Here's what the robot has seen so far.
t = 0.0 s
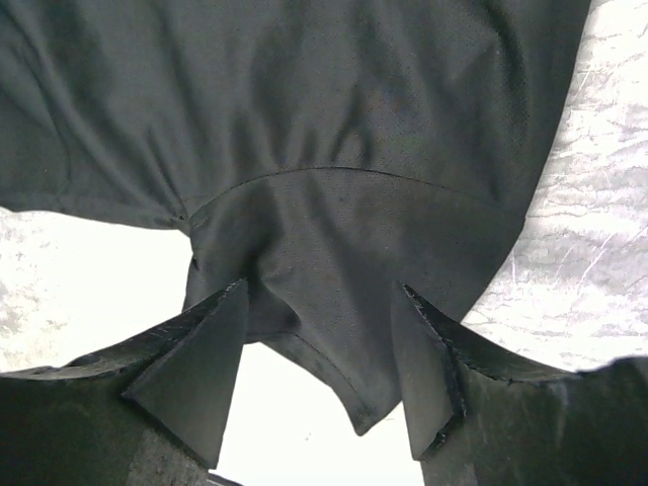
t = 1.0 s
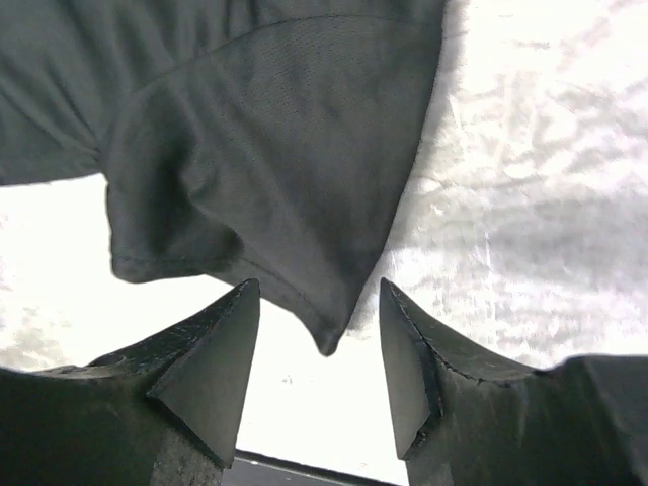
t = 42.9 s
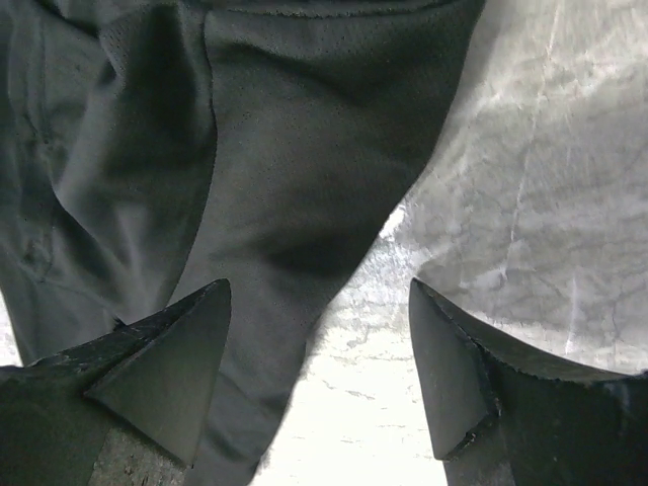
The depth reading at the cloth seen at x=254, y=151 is 14 centimetres.
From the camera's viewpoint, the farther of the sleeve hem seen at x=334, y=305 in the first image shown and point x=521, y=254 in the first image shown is the sleeve hem seen at x=334, y=305 in the first image shown.
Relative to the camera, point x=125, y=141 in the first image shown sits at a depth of 25 centimetres.
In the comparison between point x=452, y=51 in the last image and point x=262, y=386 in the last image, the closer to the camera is point x=452, y=51 in the last image.
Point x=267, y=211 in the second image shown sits 20 centimetres from the camera.
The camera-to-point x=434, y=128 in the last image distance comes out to 12 centimetres.
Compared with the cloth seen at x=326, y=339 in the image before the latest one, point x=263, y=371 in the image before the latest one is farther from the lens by 5 centimetres.
